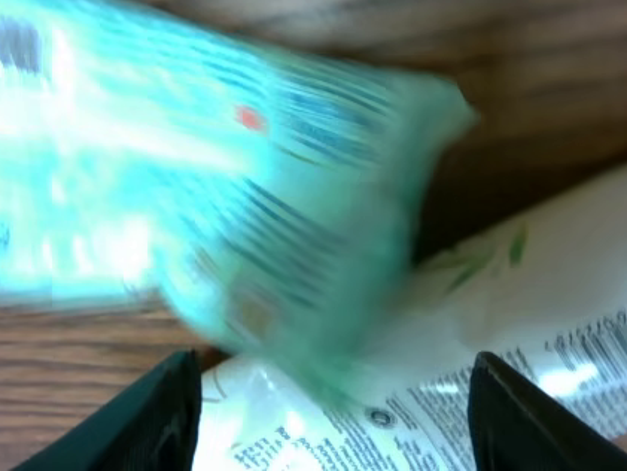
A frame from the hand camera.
Prompt: If the white tube at x=577, y=337 were pushed toward the right edge of the photo, would it get horizontally farther from the teal packet at x=160, y=158?
Response: yes

Prompt: Suppose the photo is turned upside down. Does the teal packet at x=160, y=158 end up nearer the top than the white tube at x=577, y=337?
Response: no

Prompt: If you cut out the white tube at x=577, y=337 and the teal packet at x=160, y=158 and pasted them in a row keeping their left-to-right order, which would be leftmost, the white tube at x=577, y=337 or the teal packet at x=160, y=158?
Response: the teal packet

Prompt: With y measured upward from the image's bottom edge, which of the teal packet at x=160, y=158 or the white tube at x=577, y=337 comes first when sorting by y descending?
Response: the teal packet

